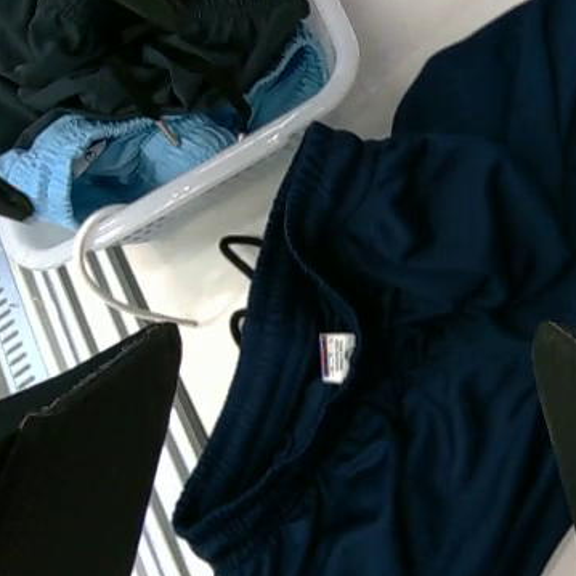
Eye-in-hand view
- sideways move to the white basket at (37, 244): 8 inches to the left
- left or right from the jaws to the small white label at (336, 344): left
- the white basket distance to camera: 16 inches
